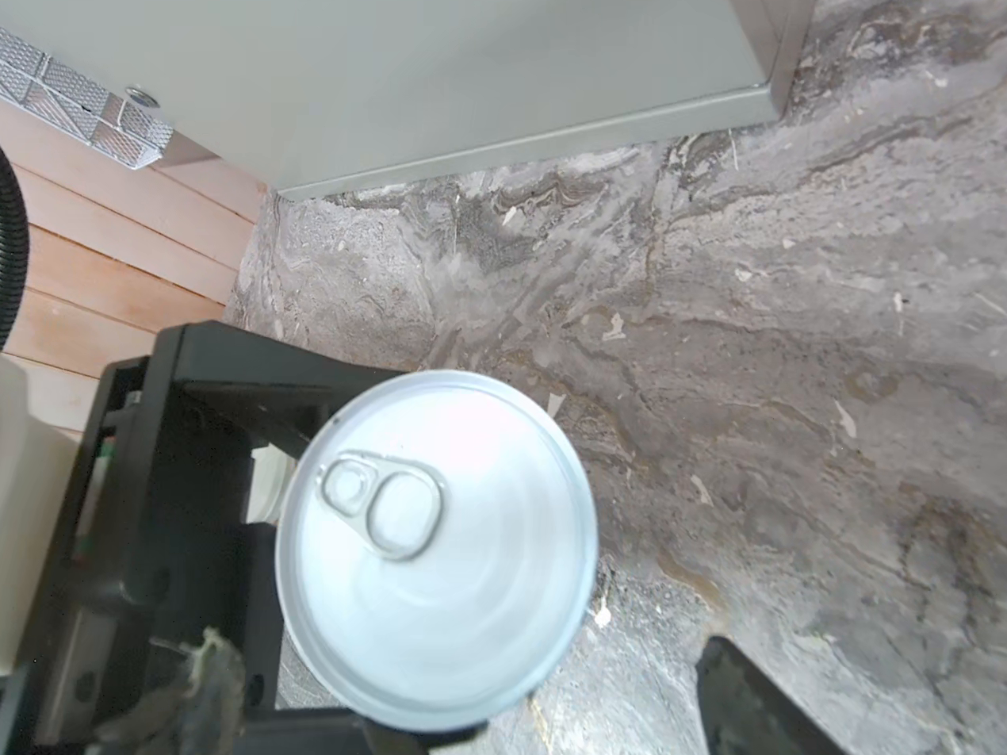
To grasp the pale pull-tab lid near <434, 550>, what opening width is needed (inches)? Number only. 2.9
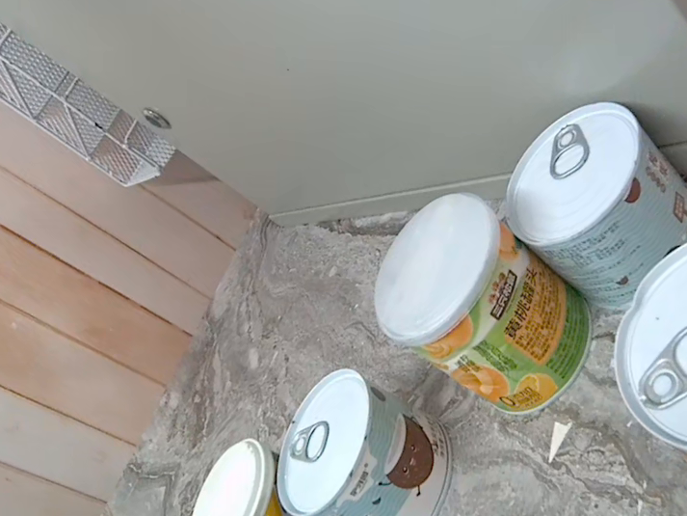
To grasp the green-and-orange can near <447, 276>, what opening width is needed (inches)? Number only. 2.6
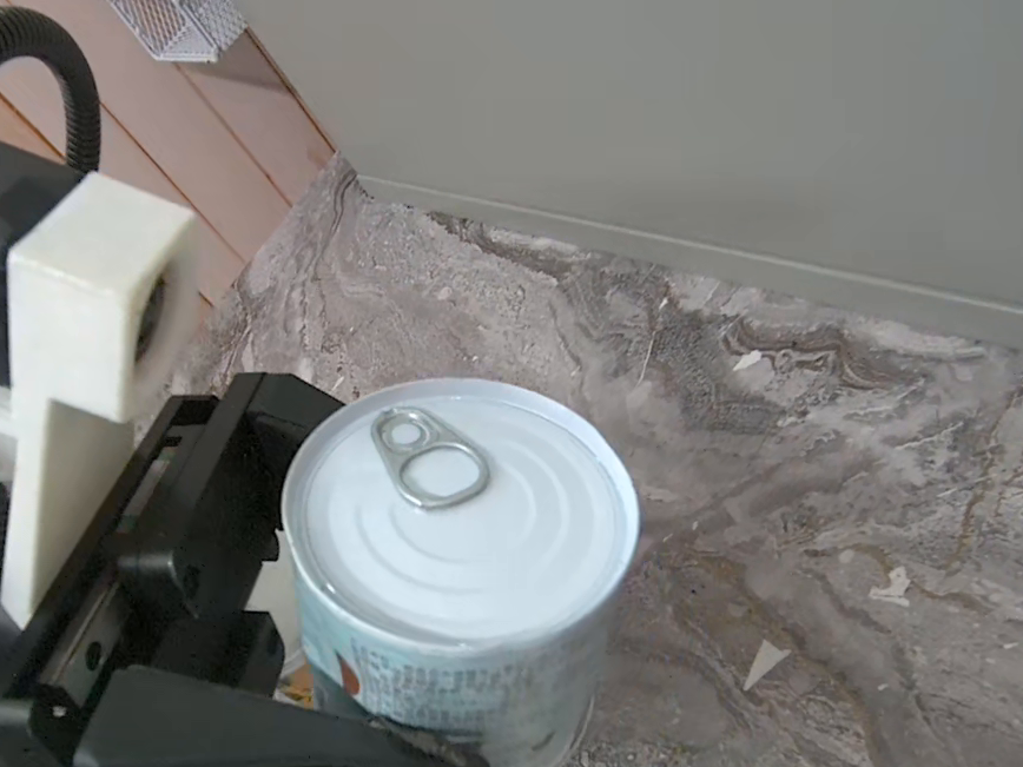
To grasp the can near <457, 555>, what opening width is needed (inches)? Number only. 2.8
